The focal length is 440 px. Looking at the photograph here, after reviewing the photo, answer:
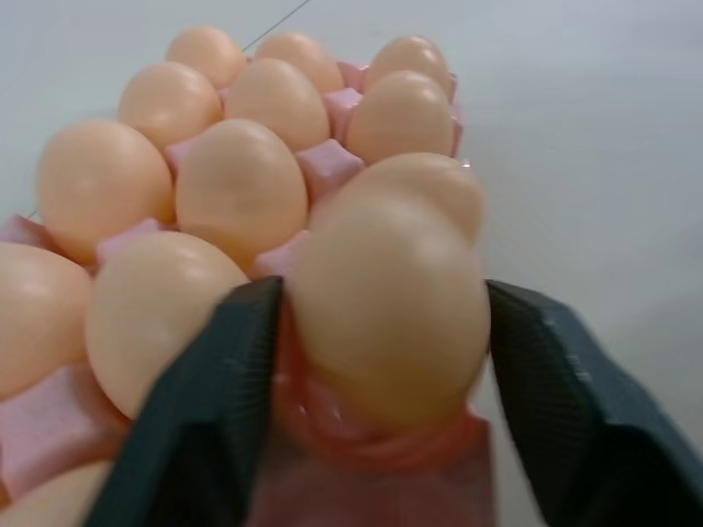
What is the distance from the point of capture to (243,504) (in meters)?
0.068

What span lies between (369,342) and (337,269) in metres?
0.015

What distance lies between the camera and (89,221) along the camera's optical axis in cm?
12.1

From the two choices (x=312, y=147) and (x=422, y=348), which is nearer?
(x=422, y=348)

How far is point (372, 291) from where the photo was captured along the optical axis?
0.077 meters

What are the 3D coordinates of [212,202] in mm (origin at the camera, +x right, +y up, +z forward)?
(-37, 17, 116)

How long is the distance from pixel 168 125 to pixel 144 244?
6.6cm

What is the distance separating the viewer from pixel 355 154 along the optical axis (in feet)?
0.475

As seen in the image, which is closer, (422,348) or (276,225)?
(422,348)

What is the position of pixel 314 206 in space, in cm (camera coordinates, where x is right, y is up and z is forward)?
(-1.1, 1.7, 12.6)

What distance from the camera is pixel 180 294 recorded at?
90 mm

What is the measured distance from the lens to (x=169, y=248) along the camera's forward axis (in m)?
0.097

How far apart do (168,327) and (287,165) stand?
57 millimetres

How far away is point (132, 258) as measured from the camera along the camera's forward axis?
95 mm

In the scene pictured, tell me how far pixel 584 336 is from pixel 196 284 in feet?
0.246

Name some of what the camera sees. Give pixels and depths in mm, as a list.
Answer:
- egg (390, 302): 76 mm

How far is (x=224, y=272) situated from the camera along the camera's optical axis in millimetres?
98

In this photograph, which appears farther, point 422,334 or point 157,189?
point 157,189
